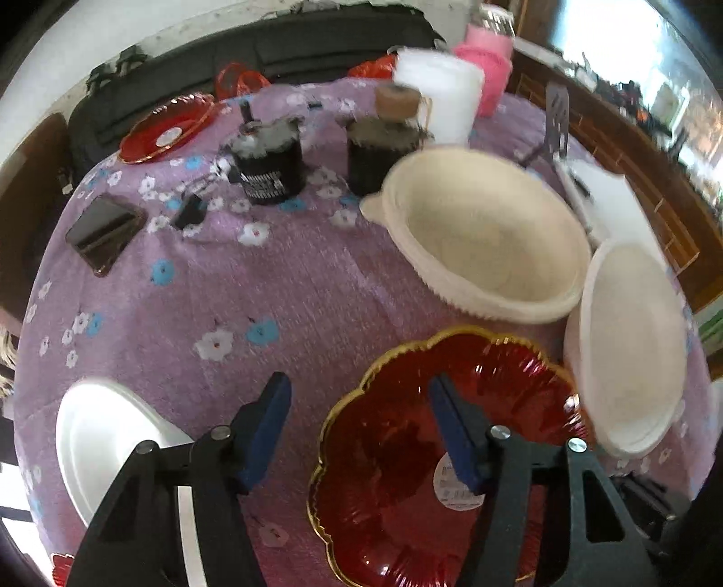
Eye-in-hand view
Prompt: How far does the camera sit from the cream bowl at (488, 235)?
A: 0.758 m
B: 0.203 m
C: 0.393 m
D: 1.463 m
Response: B

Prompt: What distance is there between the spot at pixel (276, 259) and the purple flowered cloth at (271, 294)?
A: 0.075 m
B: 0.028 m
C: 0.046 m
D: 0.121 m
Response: B

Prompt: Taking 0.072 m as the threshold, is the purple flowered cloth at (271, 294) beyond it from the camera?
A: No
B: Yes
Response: B

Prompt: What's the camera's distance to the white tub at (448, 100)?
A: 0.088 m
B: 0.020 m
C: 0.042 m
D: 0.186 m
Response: D

